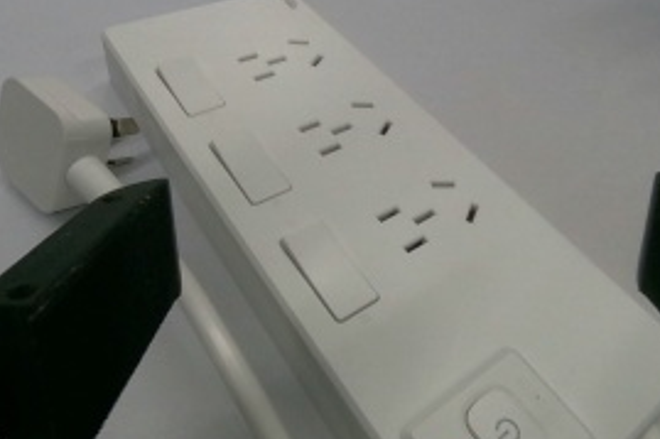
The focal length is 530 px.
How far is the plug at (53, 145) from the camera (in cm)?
16.9
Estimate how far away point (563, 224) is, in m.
0.200
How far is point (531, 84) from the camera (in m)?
0.258
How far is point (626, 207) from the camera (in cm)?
21.0
